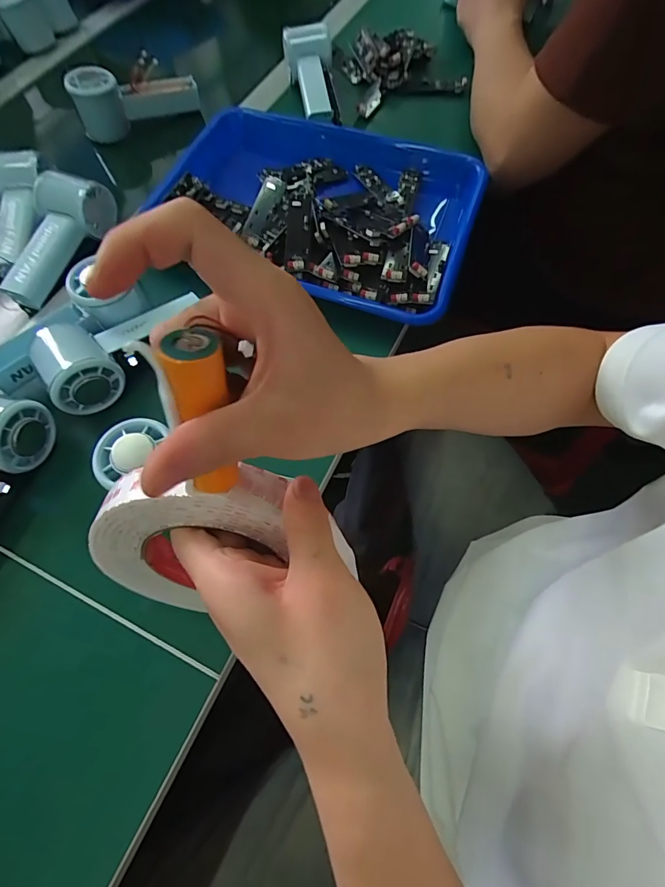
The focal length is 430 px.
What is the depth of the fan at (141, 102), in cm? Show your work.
Opposite edges: (73, 105), (200, 105)
Actual span: about 16.4 cm
Apparent span = 200 - 73 = 127 px
Depth = focal length * actual span / apparent span = 430 * 16.4 / 127 = 55.5 cm
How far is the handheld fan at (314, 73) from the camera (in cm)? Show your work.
Opposite edges: (305, 24), (316, 120)
Actual span: about 12.5 cm
Apparent span = sqrt((316 - 305)^2 + (120 - 24)^2) = 97 px
Depth = focal length * actual span / apparent span = 430 * 12.5 / 97 = 55.4 cm
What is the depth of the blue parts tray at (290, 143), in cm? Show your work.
Opposite edges: (175, 162), (465, 250)
Actual span: about 34.0 cm
Apparent span = sqrt((465 - 175)^2 + (250 - 162)^2) = 303 px
Depth = focal length * actual span / apparent span = 430 * 34.0 / 303 = 48.3 cm
